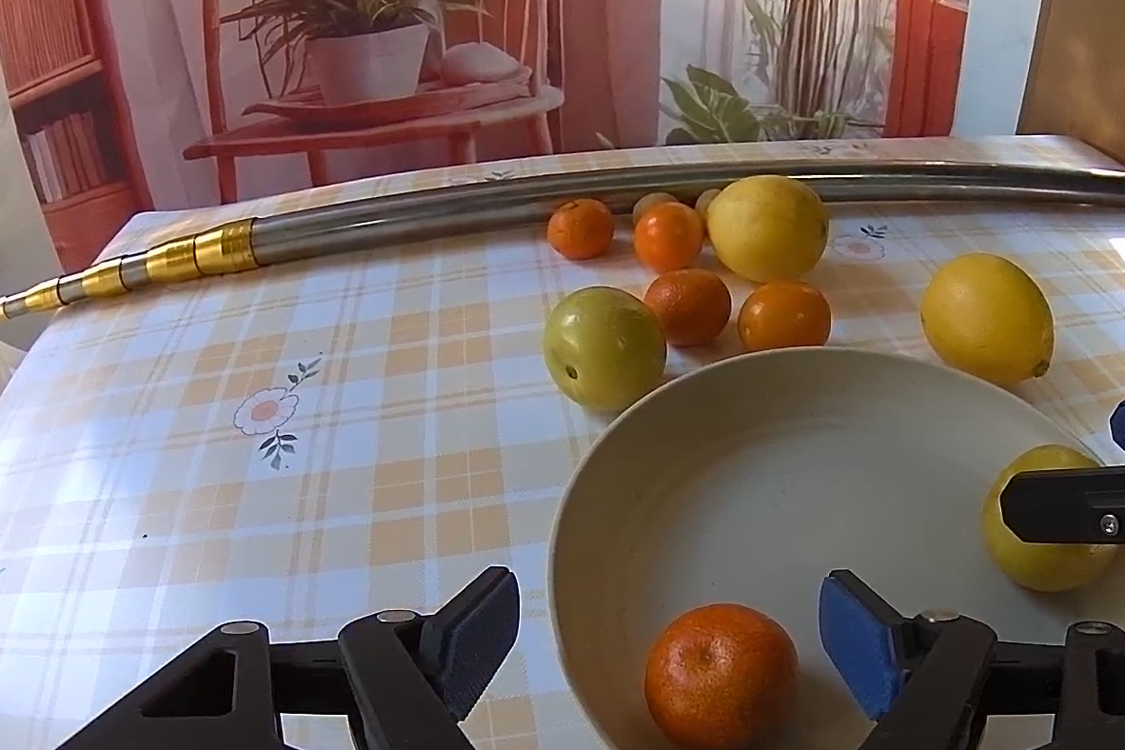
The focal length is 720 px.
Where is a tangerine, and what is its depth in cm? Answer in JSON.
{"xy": [722, 677], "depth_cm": 15.5}
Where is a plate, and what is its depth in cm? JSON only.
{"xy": [775, 475], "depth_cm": 24.8}
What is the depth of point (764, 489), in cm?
24.3
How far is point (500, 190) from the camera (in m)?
0.38
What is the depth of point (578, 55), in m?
0.72
